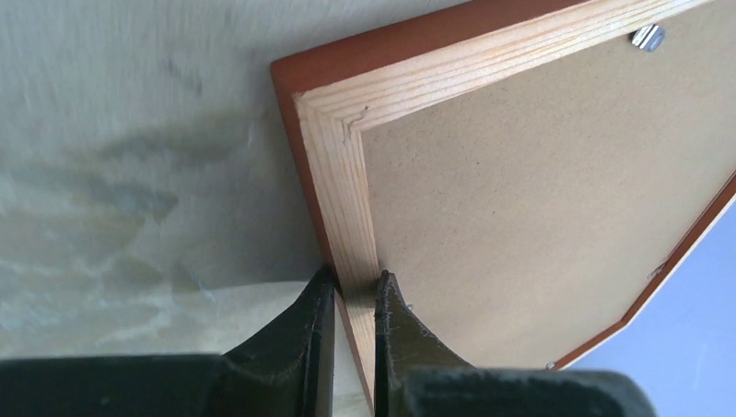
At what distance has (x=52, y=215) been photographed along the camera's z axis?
0.300 feet

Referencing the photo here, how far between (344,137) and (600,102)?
11.0 centimetres

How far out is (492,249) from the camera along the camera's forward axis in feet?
0.607

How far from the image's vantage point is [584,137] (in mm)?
158

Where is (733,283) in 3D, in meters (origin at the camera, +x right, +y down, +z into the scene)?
(0.443, 0.091, 0.459)

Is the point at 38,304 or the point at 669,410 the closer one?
the point at 38,304

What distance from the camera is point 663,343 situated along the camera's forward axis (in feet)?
1.673

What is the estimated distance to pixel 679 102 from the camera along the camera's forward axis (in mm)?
172

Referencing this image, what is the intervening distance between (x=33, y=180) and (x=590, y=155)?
189 millimetres

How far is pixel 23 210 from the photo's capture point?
3.45 inches

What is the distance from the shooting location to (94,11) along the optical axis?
0.072m

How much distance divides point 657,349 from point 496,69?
59.2 cm

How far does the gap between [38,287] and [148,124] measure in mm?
53

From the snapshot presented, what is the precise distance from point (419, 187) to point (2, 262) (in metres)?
0.111

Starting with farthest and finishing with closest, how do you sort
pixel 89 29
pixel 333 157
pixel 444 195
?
pixel 444 195
pixel 333 157
pixel 89 29

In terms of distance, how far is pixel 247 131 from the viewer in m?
0.100

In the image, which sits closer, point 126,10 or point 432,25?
point 126,10

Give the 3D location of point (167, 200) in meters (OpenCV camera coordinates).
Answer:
(-0.051, -0.002, 0.102)

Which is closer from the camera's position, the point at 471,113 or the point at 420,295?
the point at 471,113

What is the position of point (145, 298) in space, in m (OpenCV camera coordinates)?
(-0.066, 0.027, 0.119)

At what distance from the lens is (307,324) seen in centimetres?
9.2

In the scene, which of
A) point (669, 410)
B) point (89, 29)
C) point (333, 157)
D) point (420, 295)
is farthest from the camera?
point (669, 410)

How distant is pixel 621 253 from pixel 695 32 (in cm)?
18.0
